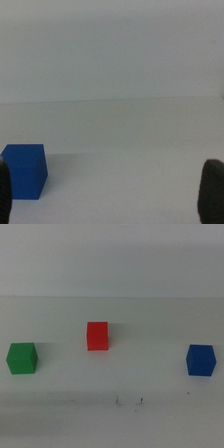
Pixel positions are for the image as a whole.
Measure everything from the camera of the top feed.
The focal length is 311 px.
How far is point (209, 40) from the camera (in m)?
0.59
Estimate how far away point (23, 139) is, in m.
0.53
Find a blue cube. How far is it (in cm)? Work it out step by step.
Pixel: (23, 171)
Endpoints: (24, 144), (24, 199)
Size in the image = 199 - 144 = 55 px
Actual size ≈ 7.0 cm
Distance = focal length × actual size / size in the image = 311 × 7.0 / 55 = 39.6 cm
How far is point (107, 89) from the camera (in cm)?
64.7
